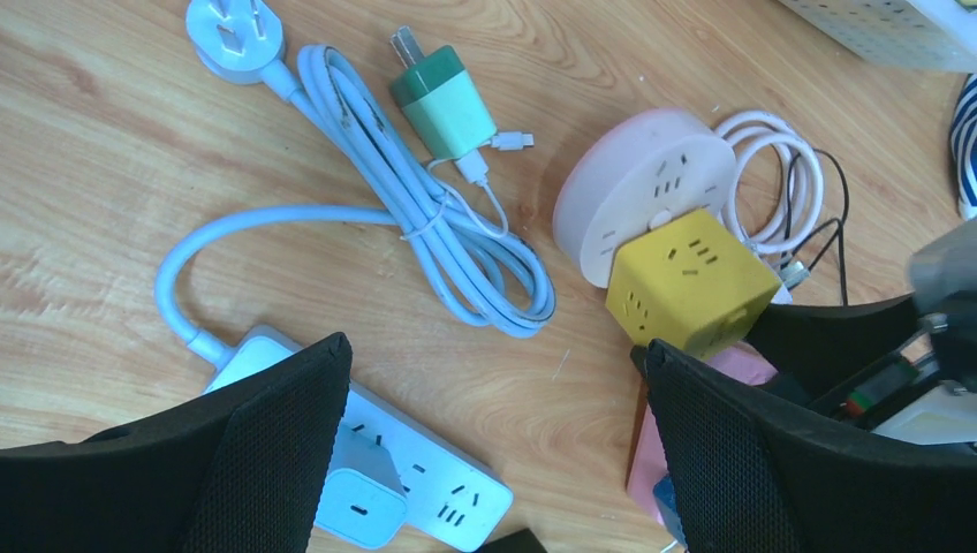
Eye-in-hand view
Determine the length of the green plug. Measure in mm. 60 mm
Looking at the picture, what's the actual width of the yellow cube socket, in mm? 77 mm
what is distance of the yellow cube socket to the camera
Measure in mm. 244 mm
